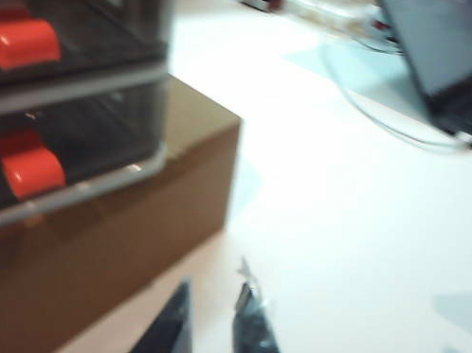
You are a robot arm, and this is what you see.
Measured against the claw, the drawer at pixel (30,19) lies left.
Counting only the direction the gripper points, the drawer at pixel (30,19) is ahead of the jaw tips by 3 inches.
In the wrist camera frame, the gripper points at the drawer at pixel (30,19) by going up.
